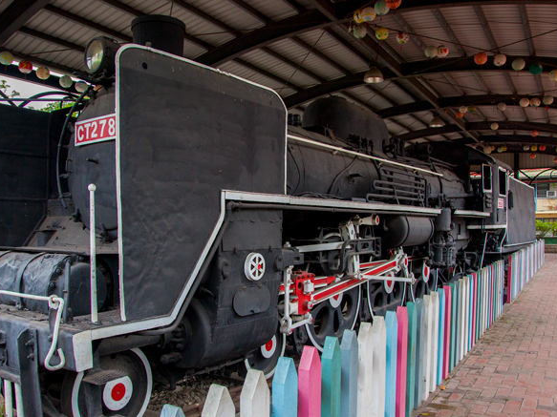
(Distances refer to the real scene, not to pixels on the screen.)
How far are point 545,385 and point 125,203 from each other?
424 cm

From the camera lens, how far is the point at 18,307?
290 cm

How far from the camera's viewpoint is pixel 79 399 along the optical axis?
283 centimetres

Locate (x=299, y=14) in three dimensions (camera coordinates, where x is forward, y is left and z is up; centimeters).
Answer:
(980, -44, 414)

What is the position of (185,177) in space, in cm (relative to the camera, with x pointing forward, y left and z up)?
(283, 58, 20)

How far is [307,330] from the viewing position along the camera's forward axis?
15.5 feet

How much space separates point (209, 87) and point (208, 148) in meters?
0.41

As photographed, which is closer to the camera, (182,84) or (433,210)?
(182,84)

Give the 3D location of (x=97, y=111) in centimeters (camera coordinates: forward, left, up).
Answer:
(319, 129, 70)

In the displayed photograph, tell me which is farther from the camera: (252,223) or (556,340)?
(556,340)

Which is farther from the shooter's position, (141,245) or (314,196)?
(314,196)

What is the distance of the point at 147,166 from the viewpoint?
260cm

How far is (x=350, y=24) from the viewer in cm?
946

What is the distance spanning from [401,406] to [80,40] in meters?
9.52

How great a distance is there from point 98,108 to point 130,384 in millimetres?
1926

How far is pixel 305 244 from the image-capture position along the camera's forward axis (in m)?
4.65

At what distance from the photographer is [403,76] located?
42.2 ft

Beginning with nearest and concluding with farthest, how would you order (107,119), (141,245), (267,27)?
1. (141,245)
2. (107,119)
3. (267,27)

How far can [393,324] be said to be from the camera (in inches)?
121

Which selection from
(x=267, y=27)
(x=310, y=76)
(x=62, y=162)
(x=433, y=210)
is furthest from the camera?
(x=310, y=76)

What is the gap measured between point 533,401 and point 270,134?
3.17 meters

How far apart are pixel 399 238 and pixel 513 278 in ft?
16.6

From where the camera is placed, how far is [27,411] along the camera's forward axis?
2263 millimetres
